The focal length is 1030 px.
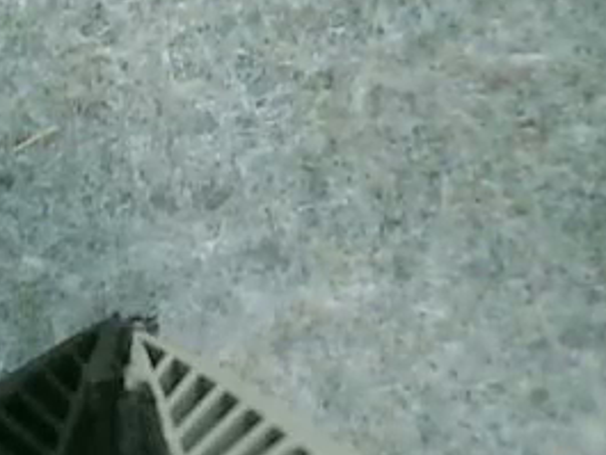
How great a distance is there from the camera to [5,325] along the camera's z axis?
133 millimetres

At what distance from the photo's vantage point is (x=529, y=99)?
142mm

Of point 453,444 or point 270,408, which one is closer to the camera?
point 270,408

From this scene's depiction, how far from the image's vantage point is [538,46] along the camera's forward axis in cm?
14.3

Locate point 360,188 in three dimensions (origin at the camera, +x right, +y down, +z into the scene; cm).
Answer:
(0.8, -0.5, 13.9)

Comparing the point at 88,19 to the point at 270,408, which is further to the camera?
the point at 88,19

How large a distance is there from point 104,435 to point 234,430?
0.064ft

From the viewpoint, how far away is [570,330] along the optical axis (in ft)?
0.46

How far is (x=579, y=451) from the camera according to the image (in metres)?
0.14

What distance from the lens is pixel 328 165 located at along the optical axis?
139mm

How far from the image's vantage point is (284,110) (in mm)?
139

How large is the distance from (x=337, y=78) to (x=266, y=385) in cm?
4.2

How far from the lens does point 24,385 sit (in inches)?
4.40

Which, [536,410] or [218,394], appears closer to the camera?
[218,394]

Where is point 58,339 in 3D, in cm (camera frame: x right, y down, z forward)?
(-3.2, 1.5, 13.3)

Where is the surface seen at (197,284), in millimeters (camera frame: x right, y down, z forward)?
(-14, 8, 136)

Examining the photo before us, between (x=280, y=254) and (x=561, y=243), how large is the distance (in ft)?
0.12

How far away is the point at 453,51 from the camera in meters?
0.14

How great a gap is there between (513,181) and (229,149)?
0.04 m

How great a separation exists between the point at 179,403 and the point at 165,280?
0.091 feet
